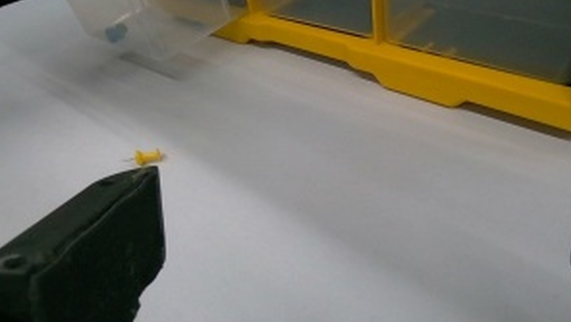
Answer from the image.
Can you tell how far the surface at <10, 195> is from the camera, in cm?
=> Looks like 25.8 centimeters.
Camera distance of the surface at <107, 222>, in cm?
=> I'd say 7.4 centimeters.
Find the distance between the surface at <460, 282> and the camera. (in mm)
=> Maybe 160 millimeters.
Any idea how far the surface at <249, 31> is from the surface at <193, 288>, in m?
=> Just about 0.222 meters.
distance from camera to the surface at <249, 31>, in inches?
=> 13.4 inches or so.
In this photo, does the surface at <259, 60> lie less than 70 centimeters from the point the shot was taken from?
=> yes
